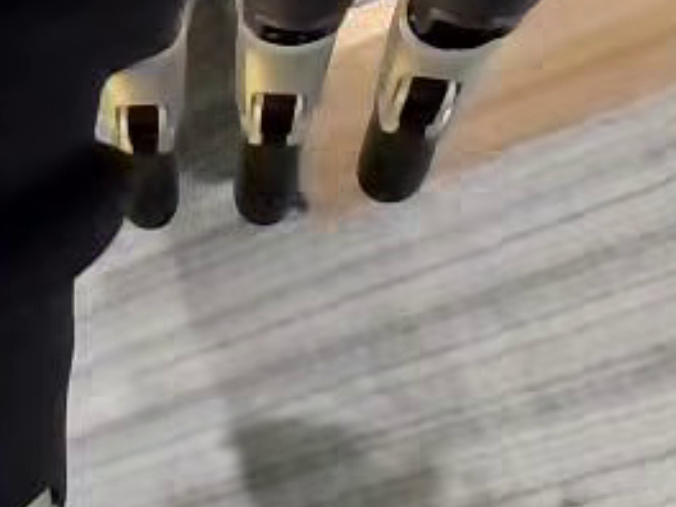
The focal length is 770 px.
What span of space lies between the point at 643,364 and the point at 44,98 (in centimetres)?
62.2

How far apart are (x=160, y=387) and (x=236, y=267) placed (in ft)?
0.41

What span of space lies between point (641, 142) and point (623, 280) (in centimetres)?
11.0

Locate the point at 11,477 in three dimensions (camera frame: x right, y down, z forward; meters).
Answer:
(-0.024, 0.016, 0.053)

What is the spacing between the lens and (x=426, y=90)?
0.522ft

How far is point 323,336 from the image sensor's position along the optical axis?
0.66 metres

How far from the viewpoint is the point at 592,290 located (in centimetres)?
64.2

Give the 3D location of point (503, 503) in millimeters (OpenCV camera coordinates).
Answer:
(121, 185, 593)

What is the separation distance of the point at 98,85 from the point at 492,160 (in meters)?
0.65

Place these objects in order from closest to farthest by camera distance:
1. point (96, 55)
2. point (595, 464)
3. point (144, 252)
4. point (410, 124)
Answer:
1. point (96, 55)
2. point (410, 124)
3. point (595, 464)
4. point (144, 252)

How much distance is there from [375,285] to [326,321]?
4.8cm

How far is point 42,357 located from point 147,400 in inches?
24.78

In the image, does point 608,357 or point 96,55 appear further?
point 608,357

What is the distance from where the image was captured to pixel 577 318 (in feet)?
2.09

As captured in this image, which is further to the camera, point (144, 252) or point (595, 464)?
point (144, 252)

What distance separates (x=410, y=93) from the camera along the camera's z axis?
0.16 metres

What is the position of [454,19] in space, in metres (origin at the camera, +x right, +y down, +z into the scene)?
(0.017, -0.036, 0.136)

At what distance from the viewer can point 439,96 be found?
162 mm

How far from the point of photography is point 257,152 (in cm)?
17.9

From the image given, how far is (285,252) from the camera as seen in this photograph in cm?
68.8

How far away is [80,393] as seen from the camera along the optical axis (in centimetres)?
66.7

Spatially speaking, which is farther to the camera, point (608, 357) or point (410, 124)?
point (608, 357)

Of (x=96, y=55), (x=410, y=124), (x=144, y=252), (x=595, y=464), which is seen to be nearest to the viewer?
(x=96, y=55)
